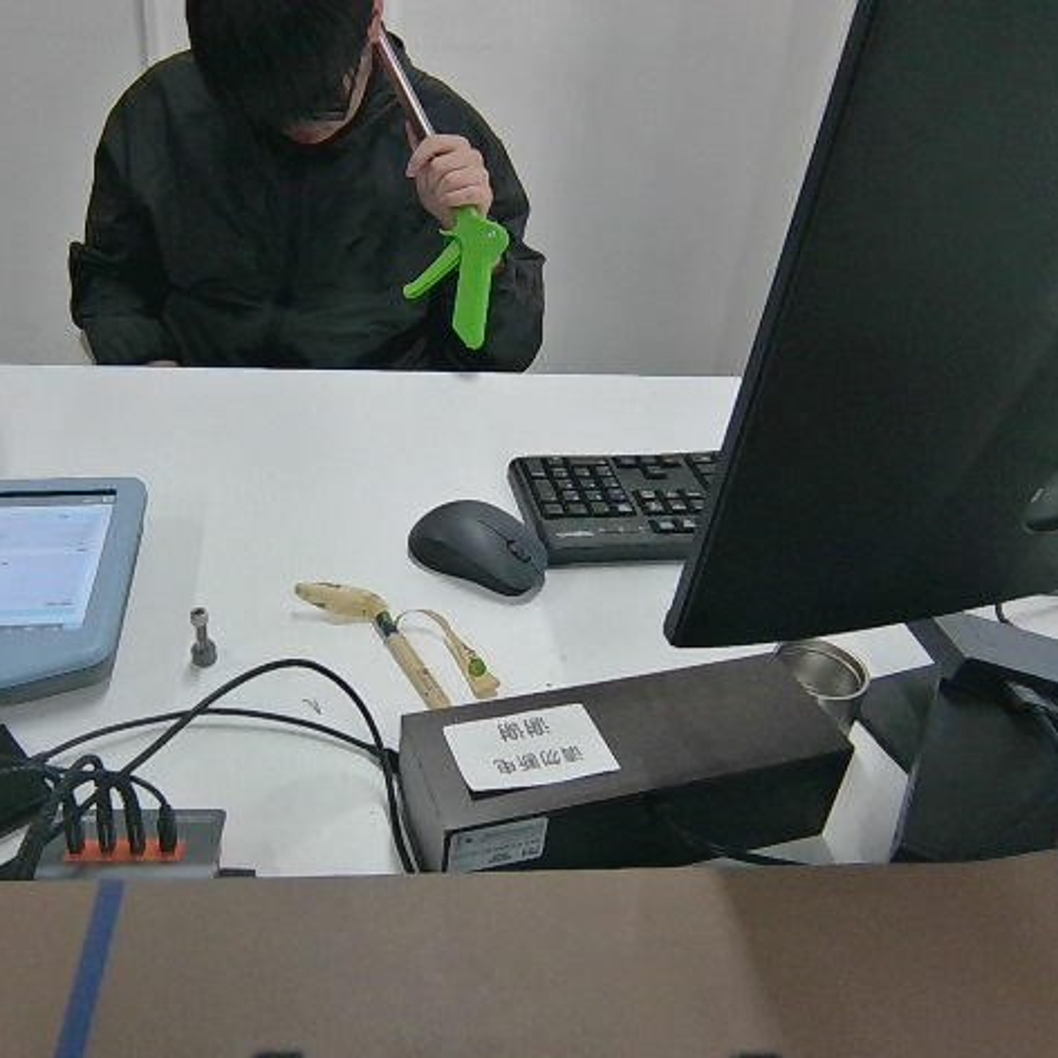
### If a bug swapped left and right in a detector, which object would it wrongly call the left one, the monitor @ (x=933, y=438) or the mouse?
the monitor

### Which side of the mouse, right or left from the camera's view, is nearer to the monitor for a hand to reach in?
right

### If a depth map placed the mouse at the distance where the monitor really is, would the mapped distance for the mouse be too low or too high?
too low

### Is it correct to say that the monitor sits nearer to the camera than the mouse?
yes

